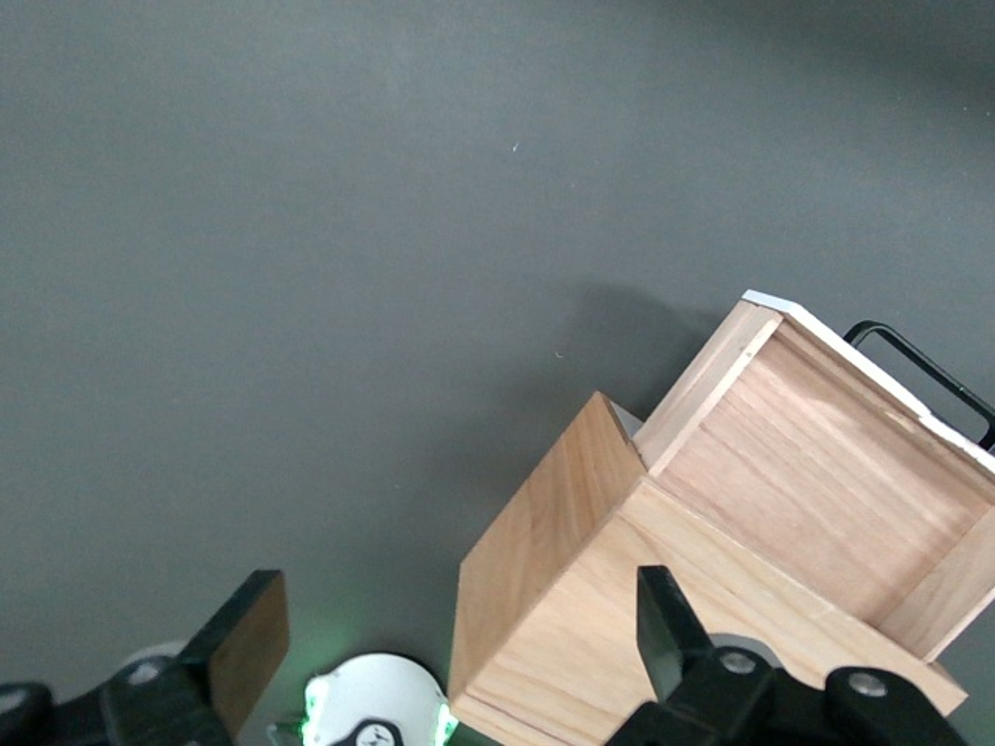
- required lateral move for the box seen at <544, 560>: right
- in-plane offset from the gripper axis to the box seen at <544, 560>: 4.5 centimetres to the right, 11.5 centimetres down
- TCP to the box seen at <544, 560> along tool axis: 32.3 centimetres
